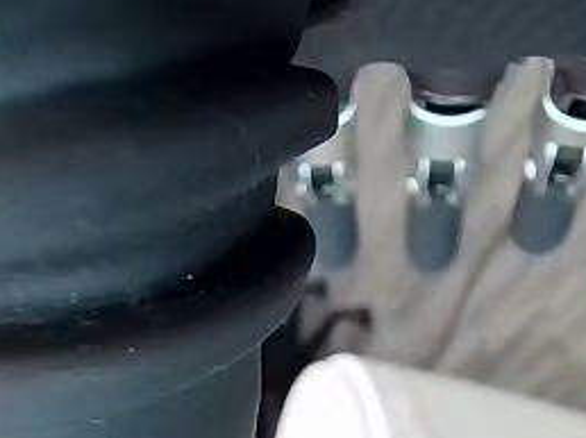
- the point at 430,171 farther than the point at 28,414 by: 9.3 centimeters.
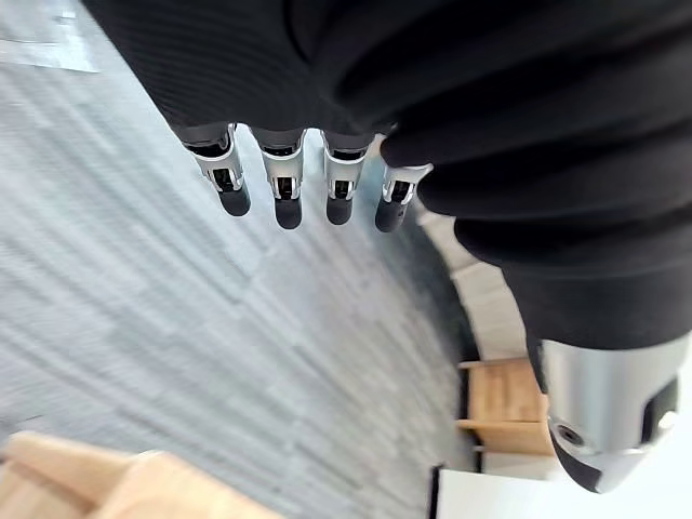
- the point at 390,223 farther than the point at 444,132 by: 13.7 centimeters.
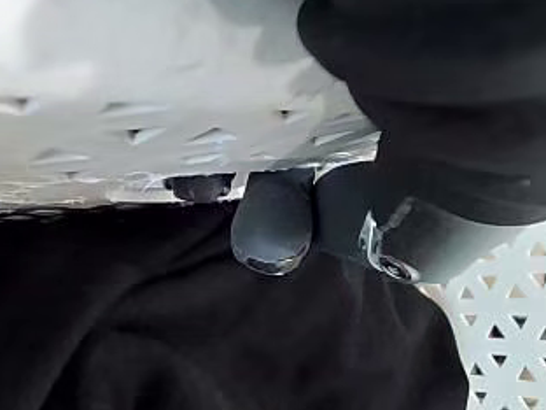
- the point at 261,149 farther than the point at 408,130 by: 2.8 centimeters.
